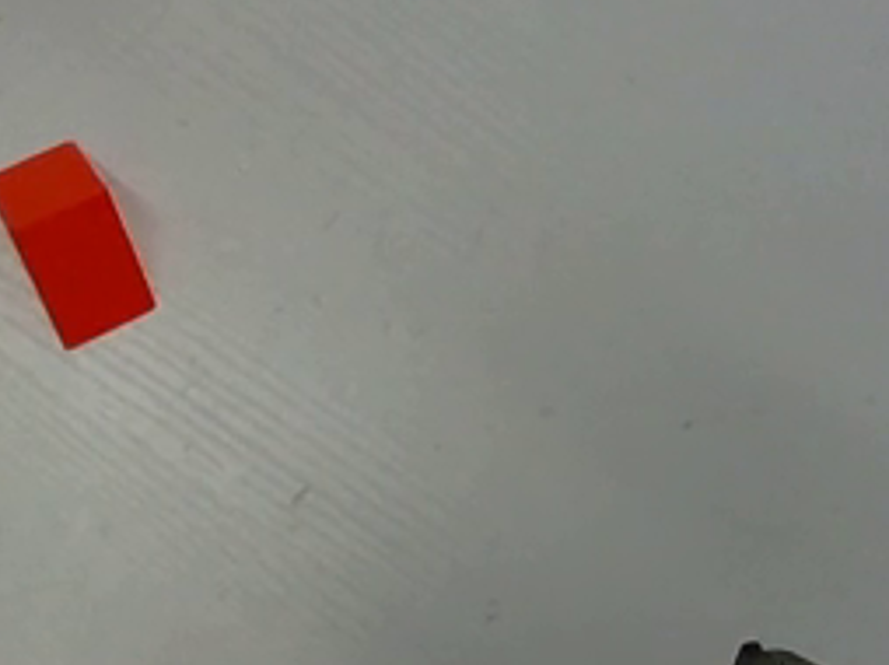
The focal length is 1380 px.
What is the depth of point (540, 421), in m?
0.339
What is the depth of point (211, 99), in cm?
34.5
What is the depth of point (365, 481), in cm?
33.5
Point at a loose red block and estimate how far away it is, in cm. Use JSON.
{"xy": [64, 239], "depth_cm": 31.9}
